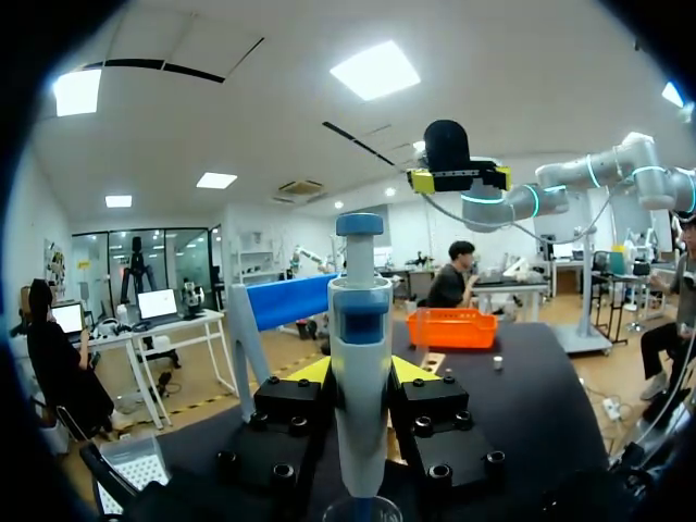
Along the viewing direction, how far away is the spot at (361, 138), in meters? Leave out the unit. 2.64
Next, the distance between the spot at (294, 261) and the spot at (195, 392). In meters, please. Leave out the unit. 2.15
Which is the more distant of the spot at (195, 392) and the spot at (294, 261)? spot at (294, 261)
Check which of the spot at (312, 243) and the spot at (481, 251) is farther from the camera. spot at (312, 243)
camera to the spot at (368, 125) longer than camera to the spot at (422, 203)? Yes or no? No.
